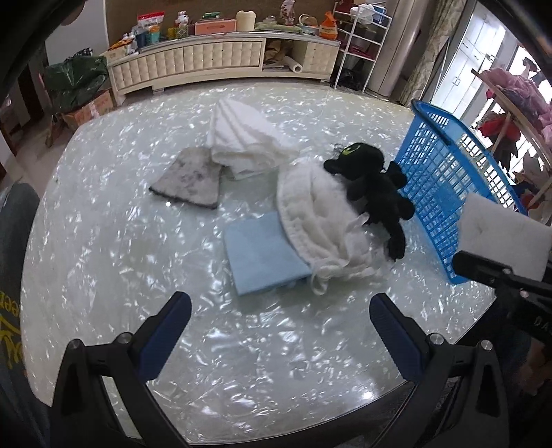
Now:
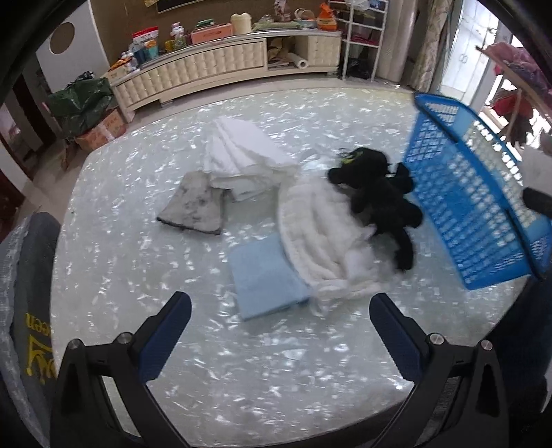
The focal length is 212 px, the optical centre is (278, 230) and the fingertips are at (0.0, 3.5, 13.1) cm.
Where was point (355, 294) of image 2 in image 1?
[352, 276]
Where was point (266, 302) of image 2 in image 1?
[263, 279]
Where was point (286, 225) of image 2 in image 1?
[284, 205]
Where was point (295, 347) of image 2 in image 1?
[290, 329]
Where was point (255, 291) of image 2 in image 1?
[251, 267]
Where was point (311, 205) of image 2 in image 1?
[310, 188]
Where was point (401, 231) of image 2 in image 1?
[395, 220]
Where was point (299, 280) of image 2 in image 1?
[297, 258]
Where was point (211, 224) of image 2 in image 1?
[208, 198]
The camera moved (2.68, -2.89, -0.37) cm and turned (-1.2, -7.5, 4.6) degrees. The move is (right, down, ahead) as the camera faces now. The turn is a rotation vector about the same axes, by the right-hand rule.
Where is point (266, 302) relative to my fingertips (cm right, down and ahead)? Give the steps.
Match in image 1: (263, 279)
Lens distortion: small
Corrected for the turn = (263, 279) rotated by (1.2, 7.5, -4.6) degrees = (295, 274)
Shift in x = 295 - 266 = 29 px
Pixels from centre = 295 - 278 = 17 px
Depth = (focal length · move right - pixels from centre · move ahead) / shift = (212 · 2.68 - 17 · (-0.37)) / 29 = (568.16 - (-6.29)) / 29 = 574.45 / 29 = 19.8 cm
Right of the camera ≈ -1.1 cm
Down from the camera ≈ 7.0 cm
From the fingertips = (right, down, depth) - fingertips = (-1.1, 7.0, 19.8) - (0.0, 3.5, 13.1) = (-1.1, 3.5, 6.7) cm
Between the fingers? no
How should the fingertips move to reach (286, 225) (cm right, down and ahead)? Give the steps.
Match in image 1: (284, 205)
Lens distortion: small
Corrected for the turn = (284, 205) rotated by (1.2, 7.5, -4.6) degrees = (310, 199)
Shift in y = 199 - 225 = -26 px
Pixels from centre = 199 - 230 = -31 px
Depth = (focal length · move down - pixels from centre · move ahead) / shift = (212 · (-2.89) - (-31) · (-0.37)) / (-26) = (-612.68 - 11.47) / (-26) = -624.15 / (-26) = 24.0 cm
Right of the camera = (x - centre x) · depth / focal length = (286 - 278) · 24.0 / 212 = 0.9 cm
Down from the camera = (y - centre y) · depth / focal length = (225 - 230) · 24.0 / 212 = -0.6 cm
From the fingertips = (right, down, depth) - fingertips = (0.9, -0.6, 24.0) - (0.0, 3.5, 13.1) = (0.9, -4.1, 10.9) cm
Between the fingers? no
